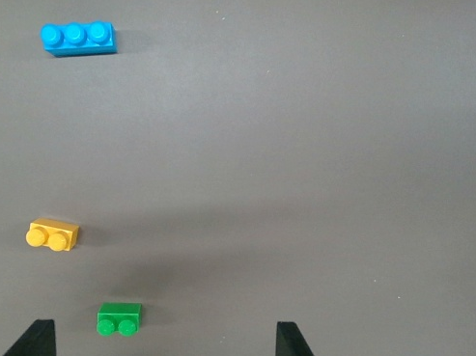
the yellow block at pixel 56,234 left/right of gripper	Left.
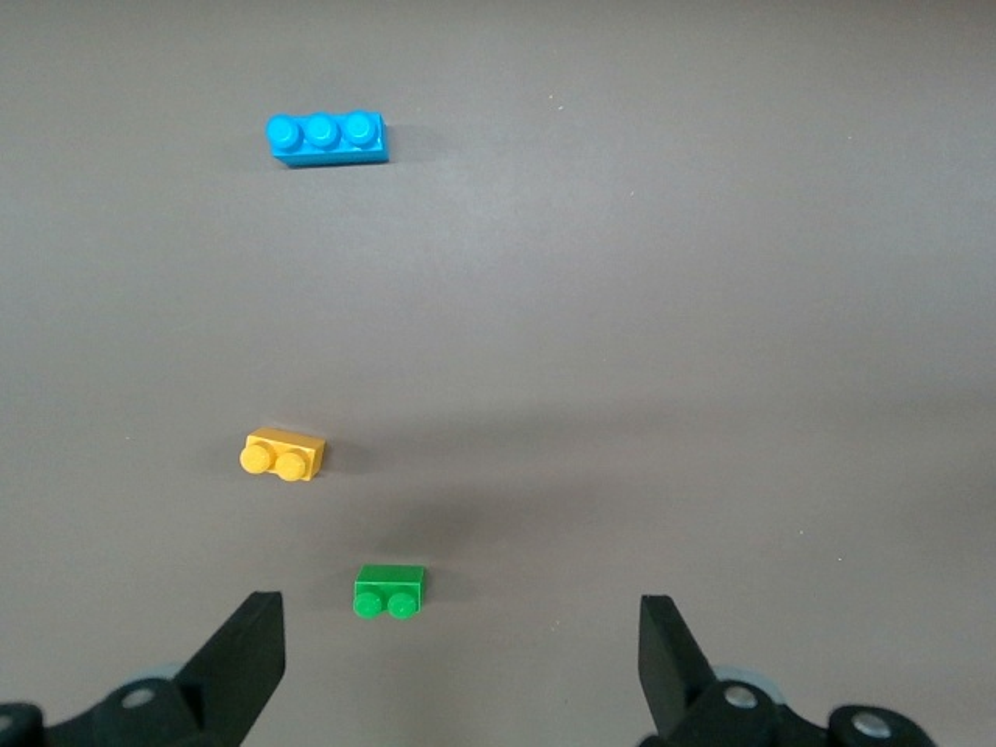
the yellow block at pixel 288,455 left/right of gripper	Left.
